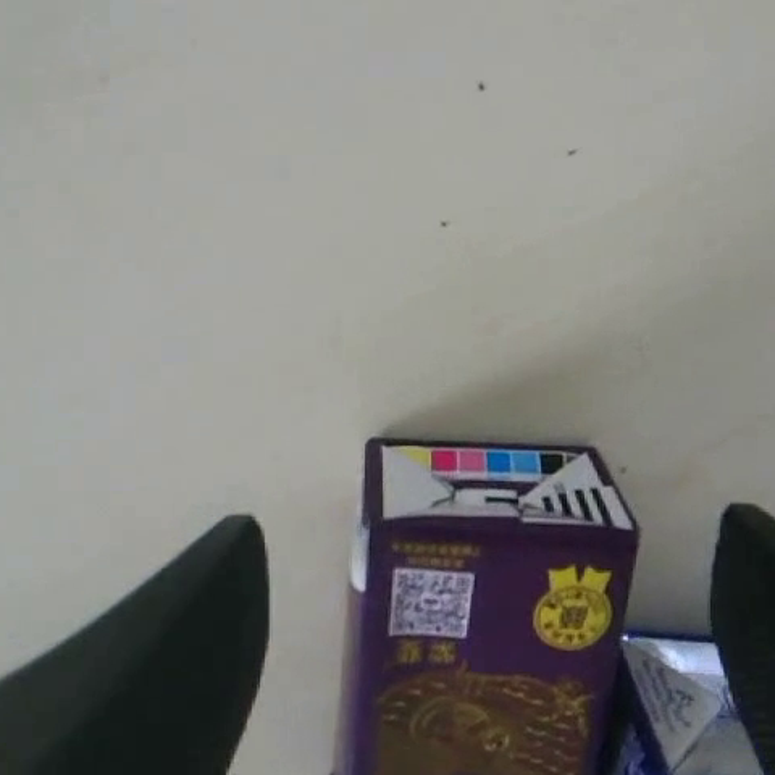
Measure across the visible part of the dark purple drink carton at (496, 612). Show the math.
Physical span ~ 4.9 cm
Edge pixels: (349, 601), (624, 622)
Span in pixels = sqrt((624 - 349)**2 + (622 - 601)**2) = 276 px
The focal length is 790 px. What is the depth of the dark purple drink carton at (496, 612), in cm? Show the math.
Depth = focal length * physical span / span in pixels = 790 * 4.9 / 276 = 14.0 cm
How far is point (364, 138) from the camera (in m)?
0.142
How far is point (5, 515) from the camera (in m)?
0.155
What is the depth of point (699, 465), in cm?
17.1
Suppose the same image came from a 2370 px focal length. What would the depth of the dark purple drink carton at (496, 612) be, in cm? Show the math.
Depth = focal length * physical span / span in pixels = 2370 * 4.9 / 276 = 42.1 cm
